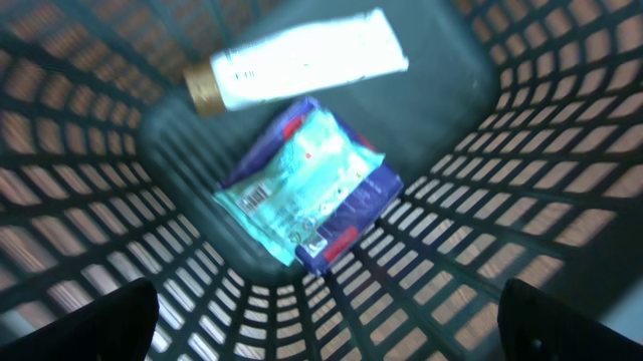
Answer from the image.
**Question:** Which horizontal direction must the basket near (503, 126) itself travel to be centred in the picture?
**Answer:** Left.

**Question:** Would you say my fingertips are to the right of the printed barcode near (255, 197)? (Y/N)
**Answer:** Y.

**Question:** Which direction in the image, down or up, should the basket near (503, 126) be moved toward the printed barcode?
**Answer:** Down.

